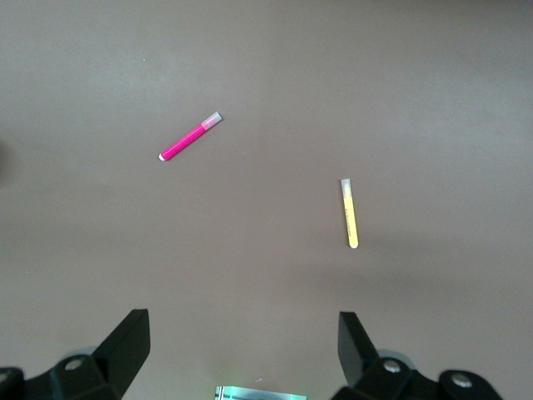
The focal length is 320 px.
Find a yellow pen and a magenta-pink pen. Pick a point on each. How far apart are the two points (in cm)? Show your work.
Yellow pen: at (346, 185), depth ~ 59.4 cm
Magenta-pink pen: at (215, 118), depth ~ 57.4 cm
Offset in the image plane ~ 26.7 cm
Depth offset = 59.4 - 57.4 = 2.0 cm
Distance = sqrt(offset in the image plane**2 + depth offset**2) = sqrt(26.7**2 + 2.0**2) = 26.8 cm
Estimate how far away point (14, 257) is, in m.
0.63
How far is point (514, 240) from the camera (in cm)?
61.7
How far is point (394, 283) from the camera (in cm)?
63.4
